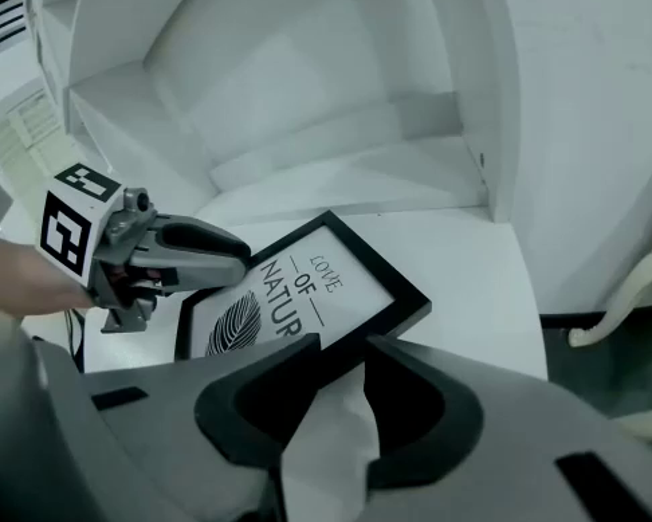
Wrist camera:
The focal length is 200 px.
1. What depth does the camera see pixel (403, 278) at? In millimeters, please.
142 mm
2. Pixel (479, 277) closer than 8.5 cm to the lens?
no
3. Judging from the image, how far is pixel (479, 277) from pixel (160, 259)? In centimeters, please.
24.3 cm
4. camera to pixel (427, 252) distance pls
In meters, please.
0.154 m
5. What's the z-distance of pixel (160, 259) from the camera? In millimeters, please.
143 mm
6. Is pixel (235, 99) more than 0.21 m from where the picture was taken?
yes
